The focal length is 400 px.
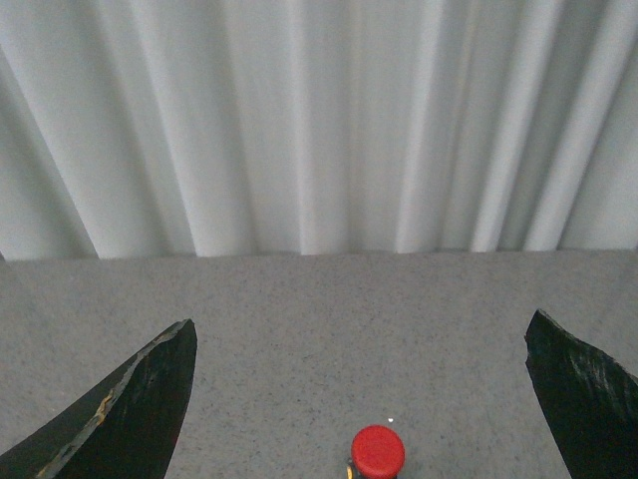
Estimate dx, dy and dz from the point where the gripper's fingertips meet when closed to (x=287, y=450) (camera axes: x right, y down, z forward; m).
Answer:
(-0.036, 0.160, 0.248)

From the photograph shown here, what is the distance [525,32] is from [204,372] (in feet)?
1.703

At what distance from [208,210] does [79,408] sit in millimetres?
519

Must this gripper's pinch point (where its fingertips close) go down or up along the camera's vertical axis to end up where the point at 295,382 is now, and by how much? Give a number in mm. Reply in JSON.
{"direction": "down", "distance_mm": 119}

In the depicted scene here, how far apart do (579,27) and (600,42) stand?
0.095ft

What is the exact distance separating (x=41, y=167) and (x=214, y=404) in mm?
422

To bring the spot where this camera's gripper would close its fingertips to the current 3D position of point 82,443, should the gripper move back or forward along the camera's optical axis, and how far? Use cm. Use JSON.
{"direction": "back", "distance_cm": 4.1}

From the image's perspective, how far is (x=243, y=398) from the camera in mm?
393

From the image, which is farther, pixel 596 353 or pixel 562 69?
pixel 562 69

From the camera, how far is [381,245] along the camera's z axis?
2.006 ft

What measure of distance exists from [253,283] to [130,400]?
47.0 centimetres

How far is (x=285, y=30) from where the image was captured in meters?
0.443

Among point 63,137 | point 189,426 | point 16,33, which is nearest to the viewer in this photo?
point 189,426

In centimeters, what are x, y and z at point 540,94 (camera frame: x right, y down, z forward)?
(27.7, -18.8, 49.2)

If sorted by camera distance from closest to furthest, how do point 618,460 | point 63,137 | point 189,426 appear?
point 618,460 < point 189,426 < point 63,137

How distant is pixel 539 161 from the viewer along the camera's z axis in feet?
1.777

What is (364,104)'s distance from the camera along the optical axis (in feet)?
1.640

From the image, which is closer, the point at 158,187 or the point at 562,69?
the point at 562,69

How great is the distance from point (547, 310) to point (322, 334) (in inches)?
11.01

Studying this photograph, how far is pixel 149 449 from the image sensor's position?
0.077 m

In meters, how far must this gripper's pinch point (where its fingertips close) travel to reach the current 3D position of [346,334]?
0.367

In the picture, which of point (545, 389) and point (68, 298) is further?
point (68, 298)

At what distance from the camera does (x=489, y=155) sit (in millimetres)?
528

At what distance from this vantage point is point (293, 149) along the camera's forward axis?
520 mm

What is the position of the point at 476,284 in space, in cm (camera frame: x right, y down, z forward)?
(20.9, 5.3, 52.8)

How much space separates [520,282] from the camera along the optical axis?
0.531m

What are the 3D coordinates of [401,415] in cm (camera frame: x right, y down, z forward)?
(7.8, 16.1, 37.4)
